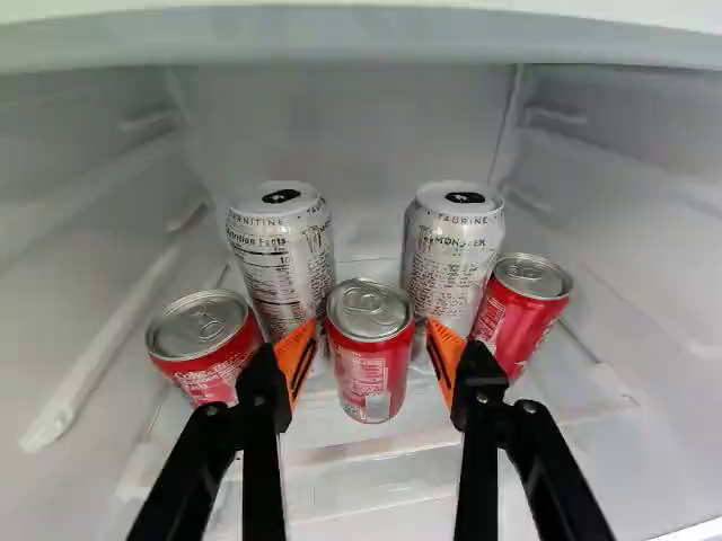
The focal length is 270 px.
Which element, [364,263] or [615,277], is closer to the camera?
[615,277]

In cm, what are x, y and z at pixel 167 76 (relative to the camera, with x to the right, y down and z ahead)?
(-20.4, -20.6, 25.8)

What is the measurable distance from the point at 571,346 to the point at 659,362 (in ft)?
0.238

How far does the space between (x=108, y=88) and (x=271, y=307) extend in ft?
0.672

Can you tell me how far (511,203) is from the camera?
0.352m

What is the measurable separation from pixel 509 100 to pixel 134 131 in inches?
15.37

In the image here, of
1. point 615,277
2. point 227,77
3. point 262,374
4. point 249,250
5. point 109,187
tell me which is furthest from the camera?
point 227,77

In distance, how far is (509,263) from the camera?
20.1 centimetres

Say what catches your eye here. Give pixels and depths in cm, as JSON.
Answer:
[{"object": "small red can", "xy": [371, 365], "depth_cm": 16.2}]

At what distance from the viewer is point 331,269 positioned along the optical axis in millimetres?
178

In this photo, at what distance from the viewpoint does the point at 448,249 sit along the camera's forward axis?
15.3 centimetres

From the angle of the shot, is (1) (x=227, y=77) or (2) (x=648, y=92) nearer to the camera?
(2) (x=648, y=92)

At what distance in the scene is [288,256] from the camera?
0.496ft

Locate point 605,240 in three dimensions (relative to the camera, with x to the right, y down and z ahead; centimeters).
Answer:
(20.4, -3.7, 23.3)

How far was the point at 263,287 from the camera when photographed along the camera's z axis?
163 mm

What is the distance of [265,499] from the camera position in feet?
0.275

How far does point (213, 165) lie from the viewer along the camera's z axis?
0.315 metres

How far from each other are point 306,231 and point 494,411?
12.8cm
